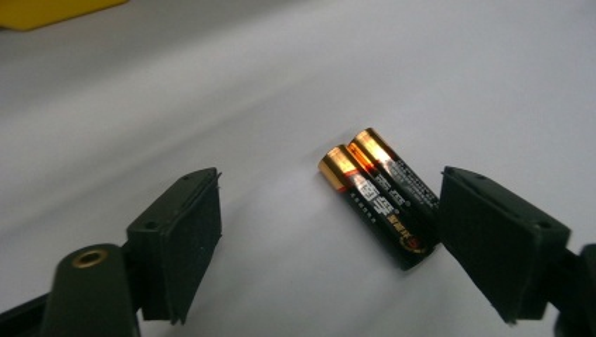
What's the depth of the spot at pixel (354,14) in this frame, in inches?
6.8
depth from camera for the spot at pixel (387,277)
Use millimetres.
108
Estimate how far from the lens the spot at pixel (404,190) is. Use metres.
0.113
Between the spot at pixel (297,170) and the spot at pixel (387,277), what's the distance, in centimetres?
5.2
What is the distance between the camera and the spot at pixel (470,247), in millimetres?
80
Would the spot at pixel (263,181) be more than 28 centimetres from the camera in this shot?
no
